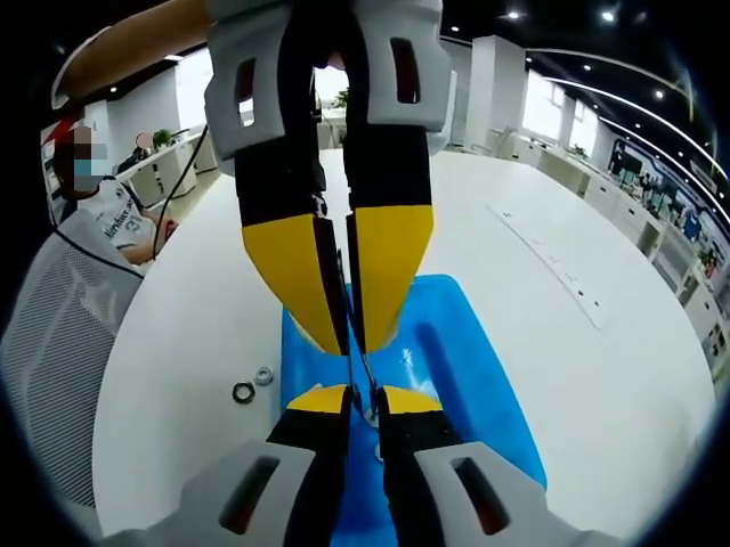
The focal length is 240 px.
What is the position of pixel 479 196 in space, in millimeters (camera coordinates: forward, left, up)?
(432, -228, 167)

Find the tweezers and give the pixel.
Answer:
(351, 309)

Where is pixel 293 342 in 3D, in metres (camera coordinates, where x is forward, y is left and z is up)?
(0.139, 0.045, -0.039)

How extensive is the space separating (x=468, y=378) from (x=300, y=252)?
0.448 ft

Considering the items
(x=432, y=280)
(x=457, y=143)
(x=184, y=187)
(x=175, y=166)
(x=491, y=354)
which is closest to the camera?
(x=491, y=354)

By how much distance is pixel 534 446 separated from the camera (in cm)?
7.8

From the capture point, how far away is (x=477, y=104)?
2855mm

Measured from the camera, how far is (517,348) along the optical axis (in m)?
0.183

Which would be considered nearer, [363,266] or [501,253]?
[363,266]

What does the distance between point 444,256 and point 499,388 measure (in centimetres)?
19.1

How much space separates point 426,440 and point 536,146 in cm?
330.2

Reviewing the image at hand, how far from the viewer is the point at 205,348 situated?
17.4 cm

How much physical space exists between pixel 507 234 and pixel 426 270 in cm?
18.1

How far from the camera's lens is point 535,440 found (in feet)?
0.390

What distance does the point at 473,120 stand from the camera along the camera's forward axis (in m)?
3.074

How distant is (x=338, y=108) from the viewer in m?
2.548

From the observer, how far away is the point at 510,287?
0.242 m

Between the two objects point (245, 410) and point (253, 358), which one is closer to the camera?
point (245, 410)
